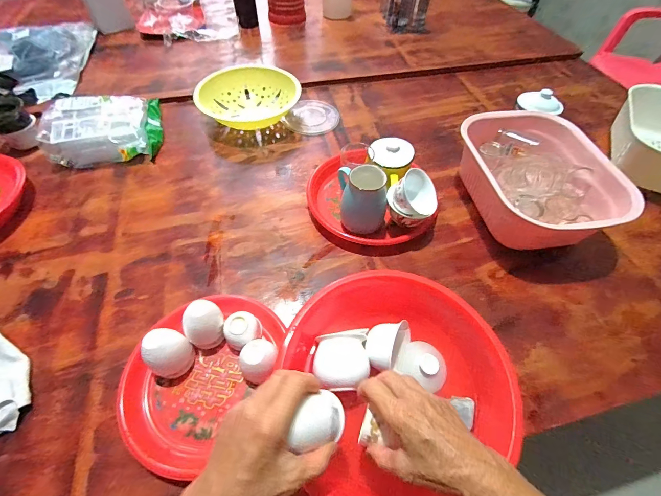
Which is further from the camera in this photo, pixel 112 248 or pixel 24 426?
pixel 112 248

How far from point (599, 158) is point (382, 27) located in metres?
0.854

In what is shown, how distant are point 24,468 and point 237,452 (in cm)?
35.2

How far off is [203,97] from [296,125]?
0.821ft

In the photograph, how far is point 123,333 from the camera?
47.9 centimetres

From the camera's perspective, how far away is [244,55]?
982 mm

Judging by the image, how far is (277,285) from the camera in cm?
52.9

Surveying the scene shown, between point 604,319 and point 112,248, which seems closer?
point 604,319

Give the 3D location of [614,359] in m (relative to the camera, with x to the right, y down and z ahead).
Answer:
(0.426, 0.167, 0.470)

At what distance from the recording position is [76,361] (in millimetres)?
458

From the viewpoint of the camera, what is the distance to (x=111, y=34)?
1.017 m

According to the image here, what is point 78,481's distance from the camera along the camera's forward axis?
376 mm

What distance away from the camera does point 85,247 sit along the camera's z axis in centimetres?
57.2

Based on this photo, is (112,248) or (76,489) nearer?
(76,489)

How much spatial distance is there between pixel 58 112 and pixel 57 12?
740mm

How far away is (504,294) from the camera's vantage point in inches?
20.50

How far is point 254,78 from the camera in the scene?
85.1 centimetres

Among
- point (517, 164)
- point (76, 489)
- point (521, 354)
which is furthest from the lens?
point (517, 164)

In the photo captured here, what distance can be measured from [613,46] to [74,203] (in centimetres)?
208.0

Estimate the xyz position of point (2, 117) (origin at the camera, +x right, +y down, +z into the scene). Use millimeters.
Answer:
(-686, -273, 654)

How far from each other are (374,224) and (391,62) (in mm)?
663

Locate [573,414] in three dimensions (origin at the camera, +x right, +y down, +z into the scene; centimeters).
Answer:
(32.6, 22.4, 42.0)

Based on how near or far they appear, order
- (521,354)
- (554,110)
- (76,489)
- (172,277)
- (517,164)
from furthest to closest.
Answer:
(554,110), (517,164), (172,277), (521,354), (76,489)
